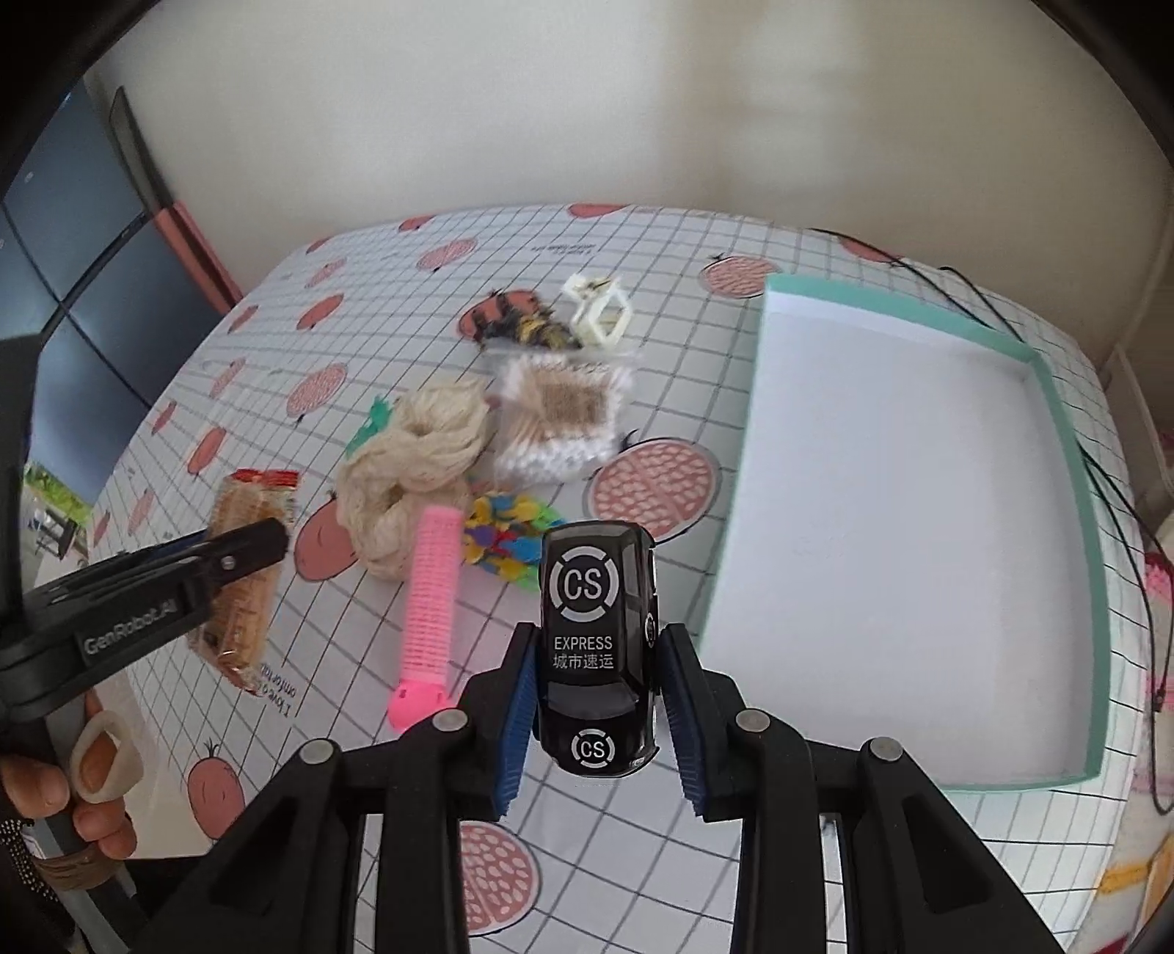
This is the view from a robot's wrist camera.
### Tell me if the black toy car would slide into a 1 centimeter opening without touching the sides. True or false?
false

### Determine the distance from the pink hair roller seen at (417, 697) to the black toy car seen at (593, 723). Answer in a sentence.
A string stretched from the pink hair roller seen at (417, 697) to the black toy car seen at (593, 723) would measure 11.1 centimeters.

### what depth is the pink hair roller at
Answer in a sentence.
Relative to the camera, the pink hair roller sits at a depth of 18.0 centimeters.

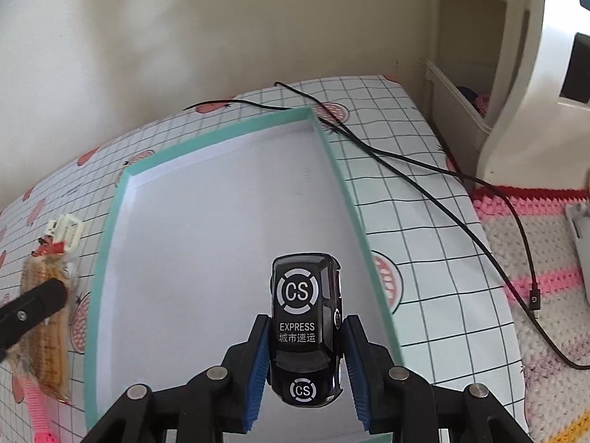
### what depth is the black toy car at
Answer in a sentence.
Relative to the camera, the black toy car sits at a depth of 10.7 centimeters.

